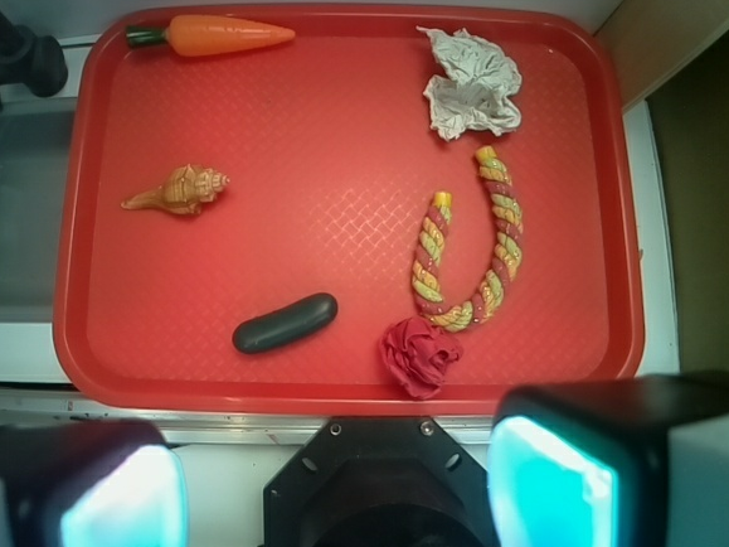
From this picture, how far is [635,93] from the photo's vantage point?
0.971 ft

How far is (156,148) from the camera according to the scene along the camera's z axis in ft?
0.968

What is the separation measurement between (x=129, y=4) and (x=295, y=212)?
20.7 centimetres

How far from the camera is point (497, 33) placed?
0.315m

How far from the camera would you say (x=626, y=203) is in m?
0.296

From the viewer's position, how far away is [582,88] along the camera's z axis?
0.321m

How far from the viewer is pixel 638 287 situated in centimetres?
28.9

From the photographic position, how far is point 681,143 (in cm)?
29.5

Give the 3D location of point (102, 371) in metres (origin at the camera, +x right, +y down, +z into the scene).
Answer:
(-0.181, 0.068, 0.271)

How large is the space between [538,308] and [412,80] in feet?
0.629

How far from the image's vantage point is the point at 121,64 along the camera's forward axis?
0.301 meters

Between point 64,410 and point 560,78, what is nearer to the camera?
point 64,410

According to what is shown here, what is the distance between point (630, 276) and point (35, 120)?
463mm

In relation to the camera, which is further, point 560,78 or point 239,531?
point 560,78

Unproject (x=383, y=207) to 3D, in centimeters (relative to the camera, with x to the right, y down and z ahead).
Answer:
(1.4, -4.7, 30.0)

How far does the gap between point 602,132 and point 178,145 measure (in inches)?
12.39

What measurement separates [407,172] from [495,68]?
9.6cm

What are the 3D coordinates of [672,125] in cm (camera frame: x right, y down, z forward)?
(23.0, -11.0, 30.1)

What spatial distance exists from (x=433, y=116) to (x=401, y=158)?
38 millimetres

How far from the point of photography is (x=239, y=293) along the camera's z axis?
287 mm
